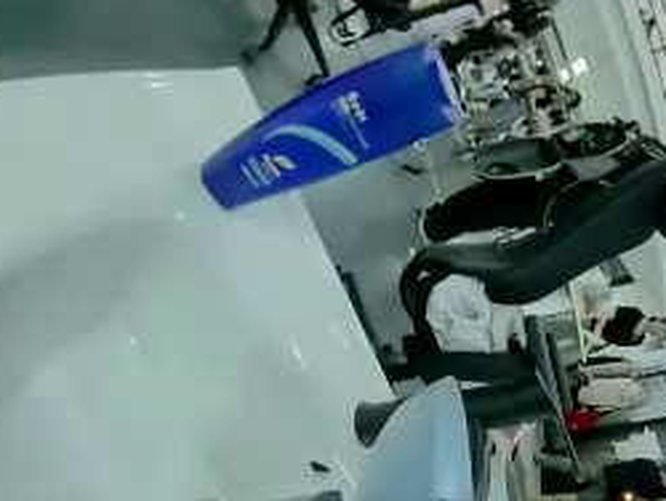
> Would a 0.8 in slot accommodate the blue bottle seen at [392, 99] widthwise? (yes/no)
No.
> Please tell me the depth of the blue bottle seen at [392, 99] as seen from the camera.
That's 8.0 in.
